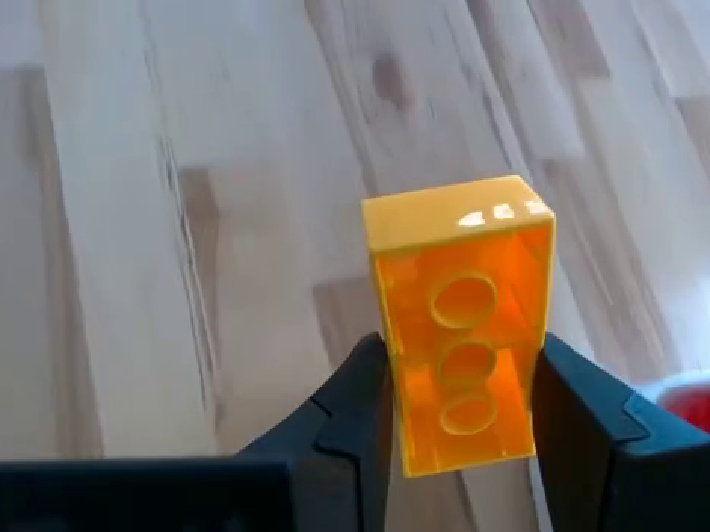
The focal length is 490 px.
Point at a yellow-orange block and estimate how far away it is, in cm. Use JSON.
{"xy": [458, 236], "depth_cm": 8.3}
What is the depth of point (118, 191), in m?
0.202
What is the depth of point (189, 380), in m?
0.191
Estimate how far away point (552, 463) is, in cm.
8.6
